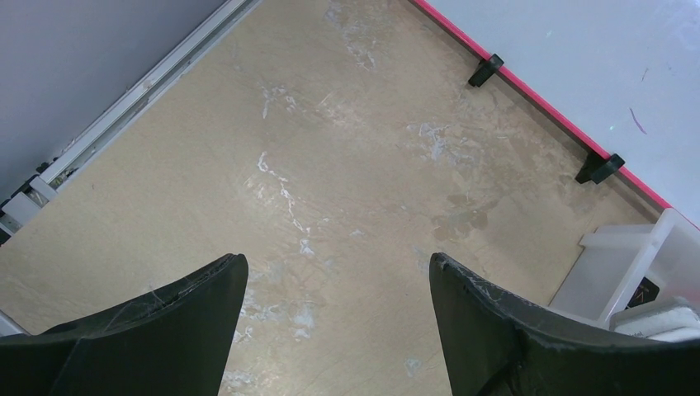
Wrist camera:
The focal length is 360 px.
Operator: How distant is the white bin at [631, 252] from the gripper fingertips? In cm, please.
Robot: 28.4 centimeters
